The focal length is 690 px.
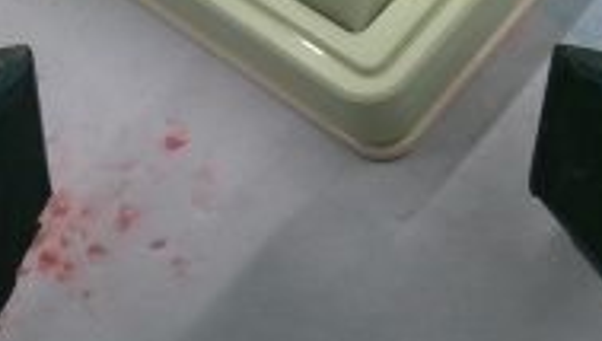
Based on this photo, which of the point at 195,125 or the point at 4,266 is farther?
the point at 195,125

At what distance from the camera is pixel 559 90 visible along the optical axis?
0.096 meters

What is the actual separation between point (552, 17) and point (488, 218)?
40 mm

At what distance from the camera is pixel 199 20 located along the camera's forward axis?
0.437ft

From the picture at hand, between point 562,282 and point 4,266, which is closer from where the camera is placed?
point 4,266

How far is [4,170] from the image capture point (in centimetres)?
9.0

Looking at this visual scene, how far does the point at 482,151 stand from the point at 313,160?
0.030 meters

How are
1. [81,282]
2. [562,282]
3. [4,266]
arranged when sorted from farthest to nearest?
1. [81,282]
2. [562,282]
3. [4,266]

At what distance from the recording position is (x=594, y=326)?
0.350 feet

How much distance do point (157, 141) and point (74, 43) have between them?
37mm

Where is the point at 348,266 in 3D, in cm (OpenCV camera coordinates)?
(0.8, 1.6, 11.9)

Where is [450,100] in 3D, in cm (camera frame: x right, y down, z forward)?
(2.6, -1.2, 12.3)

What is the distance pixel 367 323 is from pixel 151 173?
0.052 metres

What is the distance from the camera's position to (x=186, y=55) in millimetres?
145

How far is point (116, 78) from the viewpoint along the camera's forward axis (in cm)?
14.8

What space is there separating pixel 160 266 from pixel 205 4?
49 millimetres

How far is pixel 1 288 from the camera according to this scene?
0.088 metres

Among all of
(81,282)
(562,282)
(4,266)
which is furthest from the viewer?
(81,282)

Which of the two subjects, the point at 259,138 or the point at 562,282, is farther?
the point at 259,138

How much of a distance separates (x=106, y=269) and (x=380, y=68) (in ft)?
0.210

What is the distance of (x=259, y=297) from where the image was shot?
12.1 cm

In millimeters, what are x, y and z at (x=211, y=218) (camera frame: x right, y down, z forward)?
(-17, 9, 129)

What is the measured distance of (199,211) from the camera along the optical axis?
0.130 meters
